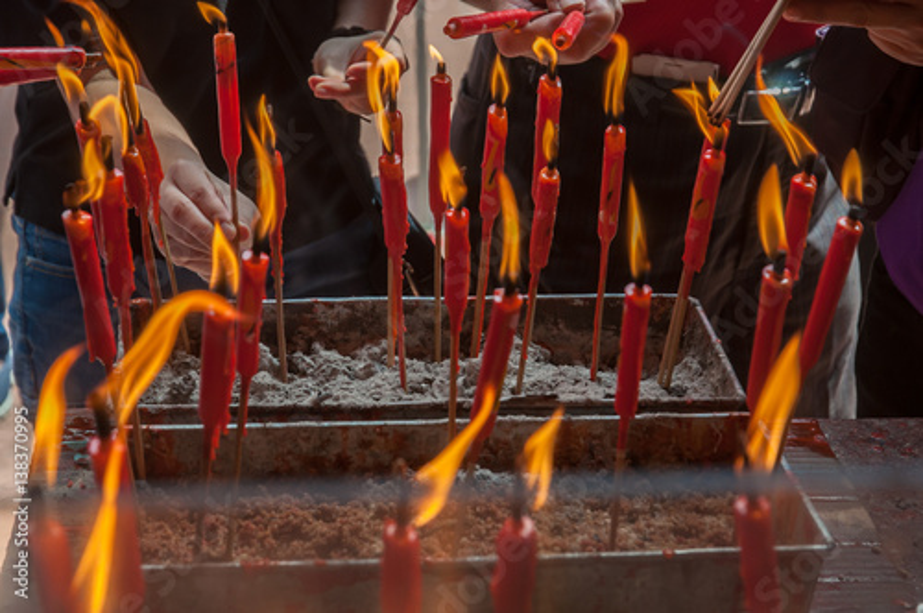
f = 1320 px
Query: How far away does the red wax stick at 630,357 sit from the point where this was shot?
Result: 88cm
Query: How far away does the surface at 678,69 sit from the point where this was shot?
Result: 133cm
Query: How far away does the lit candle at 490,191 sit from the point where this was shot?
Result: 111cm
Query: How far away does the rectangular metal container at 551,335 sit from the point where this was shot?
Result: 123cm
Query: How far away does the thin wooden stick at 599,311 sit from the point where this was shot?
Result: 116cm
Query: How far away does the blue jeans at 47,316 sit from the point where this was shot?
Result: 132cm
